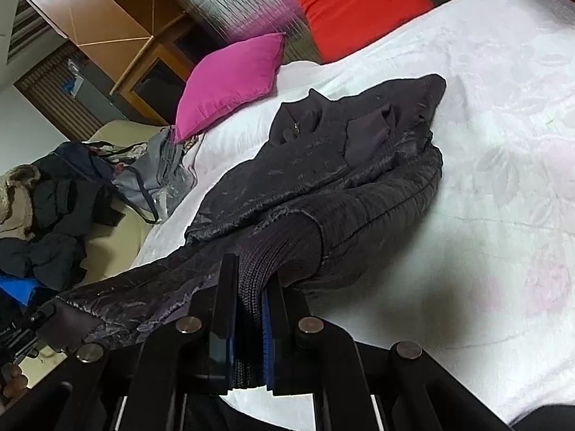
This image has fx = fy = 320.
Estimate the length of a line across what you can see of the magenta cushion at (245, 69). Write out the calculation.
True size ≈ 37.2 cm
Edge pixels: (177, 108), (283, 49)
Size in the image = √((283 - 177)² + (108 - 49)²) = 121 px
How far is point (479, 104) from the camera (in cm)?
33.4
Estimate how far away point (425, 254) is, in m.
0.279
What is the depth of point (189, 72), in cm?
113.3
